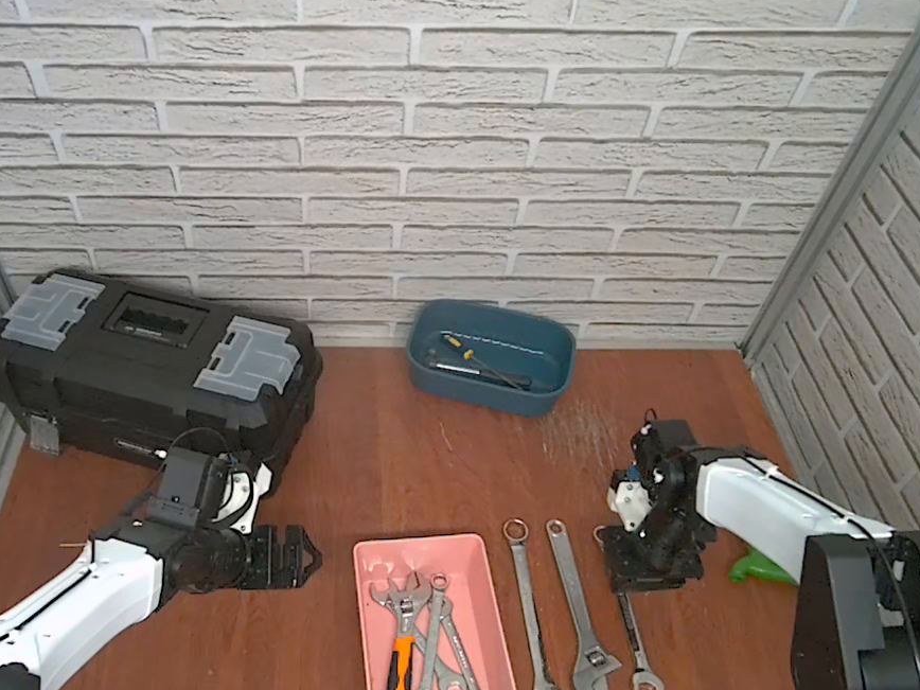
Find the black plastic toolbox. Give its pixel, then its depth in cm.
(191, 377), 94.2 cm
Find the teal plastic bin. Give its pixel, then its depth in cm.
(494, 356), 121.0 cm
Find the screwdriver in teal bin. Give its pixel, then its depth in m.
(471, 354), 1.203 m
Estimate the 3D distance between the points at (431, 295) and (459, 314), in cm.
5.3
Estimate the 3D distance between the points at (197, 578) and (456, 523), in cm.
43.7
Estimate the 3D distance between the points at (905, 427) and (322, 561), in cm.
72.4
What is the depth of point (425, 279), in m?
1.179
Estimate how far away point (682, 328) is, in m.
1.240
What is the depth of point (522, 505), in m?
1.048
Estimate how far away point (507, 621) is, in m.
0.938
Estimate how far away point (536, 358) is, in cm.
119.5
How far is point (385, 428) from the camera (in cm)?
112.4
